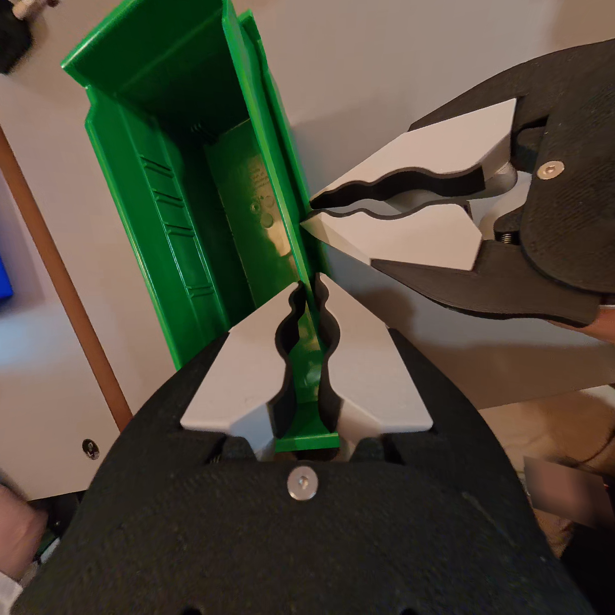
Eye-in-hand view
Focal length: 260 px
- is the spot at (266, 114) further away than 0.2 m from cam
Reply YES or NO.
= NO
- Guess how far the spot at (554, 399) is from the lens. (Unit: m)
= 0.326
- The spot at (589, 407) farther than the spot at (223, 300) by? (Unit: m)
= 0.118
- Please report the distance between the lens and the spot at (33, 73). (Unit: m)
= 0.321
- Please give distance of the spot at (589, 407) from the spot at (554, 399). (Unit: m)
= 0.047
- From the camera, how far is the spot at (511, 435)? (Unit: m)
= 0.342
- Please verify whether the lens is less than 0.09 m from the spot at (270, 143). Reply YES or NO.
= NO
